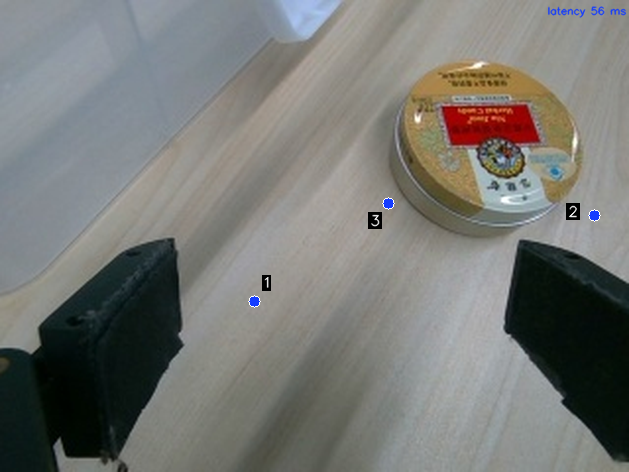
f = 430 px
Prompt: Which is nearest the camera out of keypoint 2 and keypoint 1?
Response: Keypoint 1.

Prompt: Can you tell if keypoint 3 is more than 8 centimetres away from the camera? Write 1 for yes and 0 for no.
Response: 1

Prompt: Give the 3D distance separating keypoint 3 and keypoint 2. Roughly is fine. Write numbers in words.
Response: Nine centimetres.

